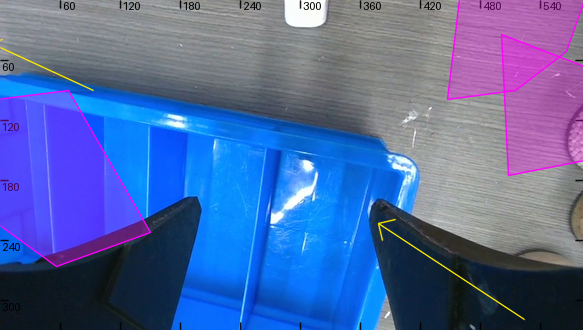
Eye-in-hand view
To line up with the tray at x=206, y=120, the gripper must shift left.
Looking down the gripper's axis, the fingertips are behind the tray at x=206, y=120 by 48 mm.
